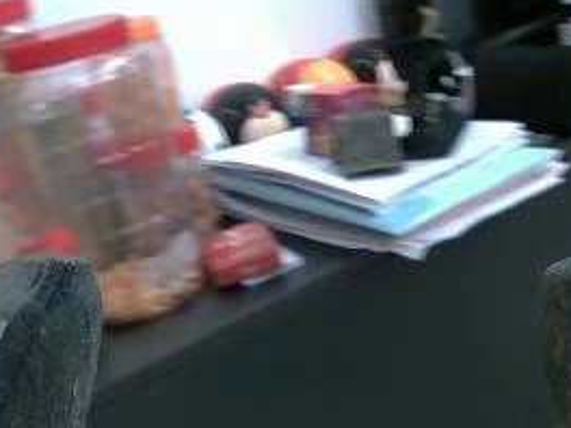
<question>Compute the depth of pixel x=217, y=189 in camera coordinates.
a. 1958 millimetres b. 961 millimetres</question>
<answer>b</answer>
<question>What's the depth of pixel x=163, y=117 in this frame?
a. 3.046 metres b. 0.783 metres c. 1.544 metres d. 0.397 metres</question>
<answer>b</answer>
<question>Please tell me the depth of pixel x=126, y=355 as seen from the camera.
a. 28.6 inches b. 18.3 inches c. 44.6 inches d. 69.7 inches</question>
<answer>a</answer>
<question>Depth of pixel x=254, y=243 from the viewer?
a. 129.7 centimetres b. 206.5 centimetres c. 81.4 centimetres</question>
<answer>c</answer>
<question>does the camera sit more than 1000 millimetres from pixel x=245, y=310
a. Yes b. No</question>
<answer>b</answer>
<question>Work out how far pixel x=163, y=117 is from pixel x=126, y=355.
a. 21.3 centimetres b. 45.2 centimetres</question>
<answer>a</answer>
